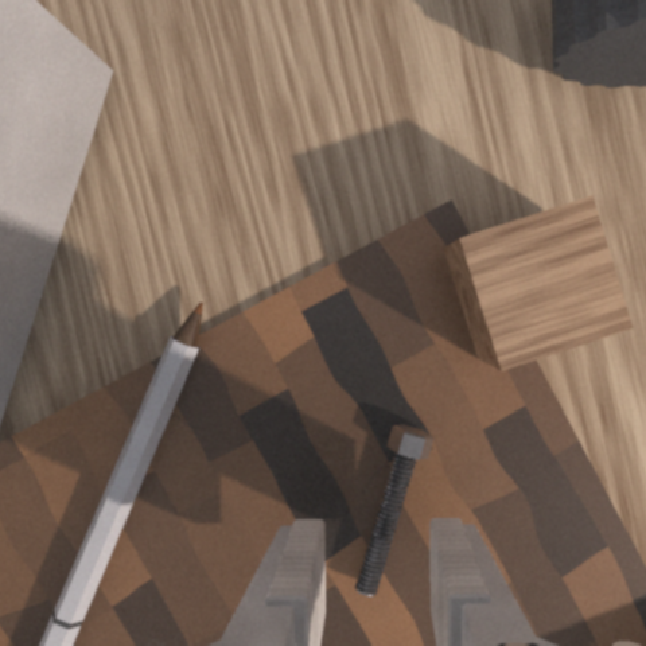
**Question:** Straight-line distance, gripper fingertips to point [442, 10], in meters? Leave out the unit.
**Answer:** 0.137

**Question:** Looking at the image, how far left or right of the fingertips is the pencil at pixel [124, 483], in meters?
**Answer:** left by 0.062

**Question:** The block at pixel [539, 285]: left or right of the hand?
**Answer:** right

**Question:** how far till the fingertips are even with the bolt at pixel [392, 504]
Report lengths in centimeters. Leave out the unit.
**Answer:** 1.5

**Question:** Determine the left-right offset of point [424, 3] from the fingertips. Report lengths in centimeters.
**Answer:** right by 1.2

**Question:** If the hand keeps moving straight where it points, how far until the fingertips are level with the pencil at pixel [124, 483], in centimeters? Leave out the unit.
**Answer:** 1.4

